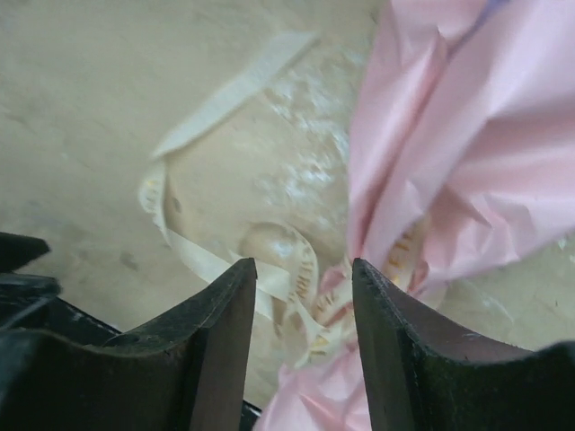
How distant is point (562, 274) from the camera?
26.6cm

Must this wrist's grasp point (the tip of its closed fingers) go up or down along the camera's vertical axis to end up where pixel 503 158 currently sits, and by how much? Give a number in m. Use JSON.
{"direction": "up", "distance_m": 0.058}

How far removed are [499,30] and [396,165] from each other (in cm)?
8.2

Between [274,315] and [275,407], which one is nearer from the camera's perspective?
[275,407]

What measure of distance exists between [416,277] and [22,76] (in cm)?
46.3

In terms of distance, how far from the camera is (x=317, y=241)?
12.84 inches

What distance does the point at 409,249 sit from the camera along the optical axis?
238mm

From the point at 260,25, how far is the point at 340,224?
0.189m

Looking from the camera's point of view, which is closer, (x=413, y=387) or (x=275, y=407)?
(x=413, y=387)

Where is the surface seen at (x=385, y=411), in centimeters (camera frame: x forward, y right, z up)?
(8.8, 2.3, -4.5)

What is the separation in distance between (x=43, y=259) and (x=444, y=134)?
0.419 meters

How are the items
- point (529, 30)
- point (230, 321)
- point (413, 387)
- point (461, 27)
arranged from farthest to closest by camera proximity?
point (461, 27)
point (529, 30)
point (230, 321)
point (413, 387)

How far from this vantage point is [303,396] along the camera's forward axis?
274 millimetres

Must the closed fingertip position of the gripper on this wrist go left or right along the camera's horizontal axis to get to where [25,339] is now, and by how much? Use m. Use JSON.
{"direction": "left", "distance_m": 0.029}

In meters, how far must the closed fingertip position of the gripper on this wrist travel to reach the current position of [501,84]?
0.140

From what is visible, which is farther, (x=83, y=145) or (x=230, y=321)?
(x=83, y=145)

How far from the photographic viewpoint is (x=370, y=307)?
108 millimetres

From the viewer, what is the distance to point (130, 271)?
1.274 ft

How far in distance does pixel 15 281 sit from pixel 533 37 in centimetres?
31.9

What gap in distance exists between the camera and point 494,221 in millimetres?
200

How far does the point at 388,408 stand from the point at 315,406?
20.7 cm

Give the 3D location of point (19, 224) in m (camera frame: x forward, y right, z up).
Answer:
(0.438, -0.293, -0.010)

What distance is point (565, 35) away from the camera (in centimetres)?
17.3

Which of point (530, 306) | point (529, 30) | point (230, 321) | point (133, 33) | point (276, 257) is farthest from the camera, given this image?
point (133, 33)

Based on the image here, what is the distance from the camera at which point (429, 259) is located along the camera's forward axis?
21.6cm

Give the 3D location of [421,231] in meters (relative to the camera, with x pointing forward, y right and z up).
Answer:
(0.230, 0.081, -0.009)

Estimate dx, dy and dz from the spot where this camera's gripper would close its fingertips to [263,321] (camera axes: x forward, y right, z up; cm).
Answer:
(19.3, -2.6, -6.4)
